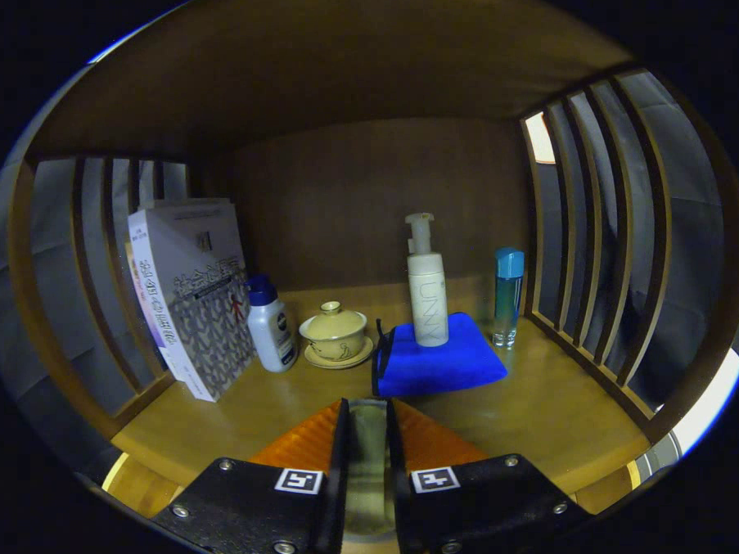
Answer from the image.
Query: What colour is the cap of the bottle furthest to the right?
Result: Light blue
Query: Estimate the distance that separates the yellow lidded cup at (334, 333) and the small white bottle at (270, 325). A rough figure will do.
Result: About 8 cm.
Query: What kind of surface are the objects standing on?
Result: A wooden shelf
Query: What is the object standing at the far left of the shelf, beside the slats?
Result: A book
Query: Please compute the straight-line distance between the white pump bottle at (427, 294) and the blue cloth at (439, 367). A rough figure will do.
Result: Just about 10 cm.
Query: How far from the camera would you say the small white bottle at (270, 325) is? A rough figure will do.
Result: Looks like 29 cm.
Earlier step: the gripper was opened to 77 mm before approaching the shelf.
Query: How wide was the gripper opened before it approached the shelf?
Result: The gripper was opened to 77 mm.
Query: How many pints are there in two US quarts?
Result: Four pints
Query: Estimate depth: the thin blue bottle at (508, 297). A rough figure will do.
Result: About 29 cm.
